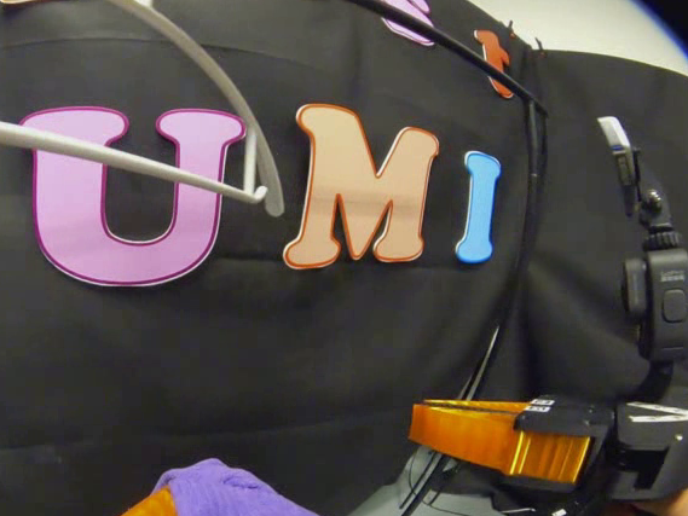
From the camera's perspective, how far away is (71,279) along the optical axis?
41.0 cm

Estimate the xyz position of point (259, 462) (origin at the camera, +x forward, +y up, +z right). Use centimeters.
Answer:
(62.8, -43.8, -13.3)

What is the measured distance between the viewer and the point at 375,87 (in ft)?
2.067

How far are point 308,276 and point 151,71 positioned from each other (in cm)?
42.0

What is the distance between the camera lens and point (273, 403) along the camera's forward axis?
2.032ft

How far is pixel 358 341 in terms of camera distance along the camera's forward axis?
693 millimetres

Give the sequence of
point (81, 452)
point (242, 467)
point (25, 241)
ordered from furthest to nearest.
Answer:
point (242, 467)
point (81, 452)
point (25, 241)

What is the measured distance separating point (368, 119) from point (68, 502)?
0.903 meters

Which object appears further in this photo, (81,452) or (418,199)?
(418,199)

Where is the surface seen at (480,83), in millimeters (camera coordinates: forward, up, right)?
(799, 462, 368)

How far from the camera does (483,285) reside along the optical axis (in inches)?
35.42

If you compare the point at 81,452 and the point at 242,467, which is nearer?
the point at 81,452

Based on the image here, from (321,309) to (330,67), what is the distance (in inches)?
18.04

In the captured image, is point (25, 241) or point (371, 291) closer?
point (25, 241)

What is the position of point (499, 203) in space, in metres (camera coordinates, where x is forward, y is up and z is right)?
(0.884, 0.154, 0.390)

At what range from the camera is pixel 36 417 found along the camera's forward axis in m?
0.374

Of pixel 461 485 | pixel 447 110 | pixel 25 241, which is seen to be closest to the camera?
pixel 25 241

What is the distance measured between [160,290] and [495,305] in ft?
2.658

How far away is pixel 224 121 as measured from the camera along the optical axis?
0.488 meters

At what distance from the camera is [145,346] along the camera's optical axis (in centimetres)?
48.3

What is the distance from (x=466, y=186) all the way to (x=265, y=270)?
489 millimetres

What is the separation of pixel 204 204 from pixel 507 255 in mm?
758

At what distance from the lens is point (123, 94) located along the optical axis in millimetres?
415
